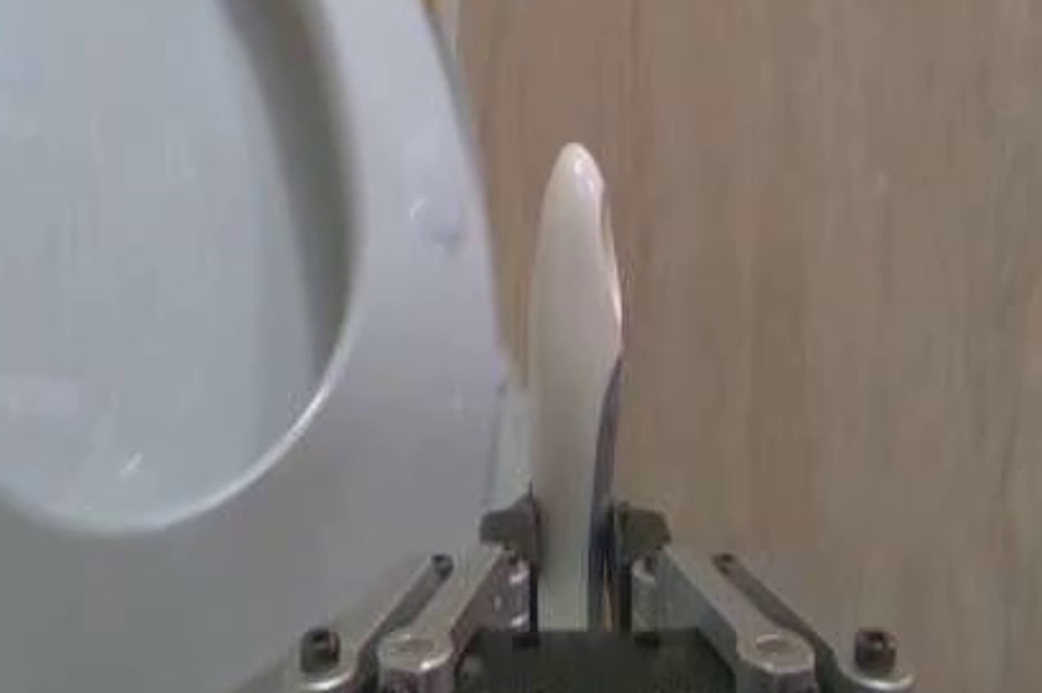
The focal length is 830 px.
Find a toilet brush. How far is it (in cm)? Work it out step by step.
Position in the image: (571, 266)
Edge pixels: (531, 385), (620, 385)
Span in the image = 620 - 531 = 89 px
Real span ≈ 2.3 cm
Depth = focal length * real span / span in the image = 830 * 2.3 / 89 = 21.4 cm
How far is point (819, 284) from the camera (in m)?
0.62
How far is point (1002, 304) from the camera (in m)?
0.54
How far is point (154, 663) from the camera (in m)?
0.30
